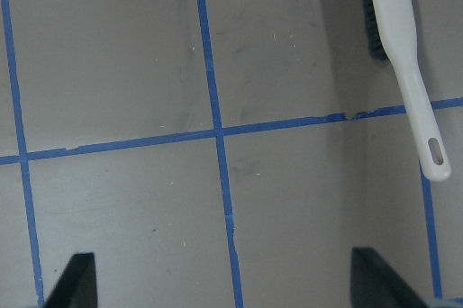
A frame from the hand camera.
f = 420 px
| the handle at [434, 161] z distance from camera | 42 cm. |
| the handle at [434, 161] offset from gripper (L/R) | Right: 23 cm. |
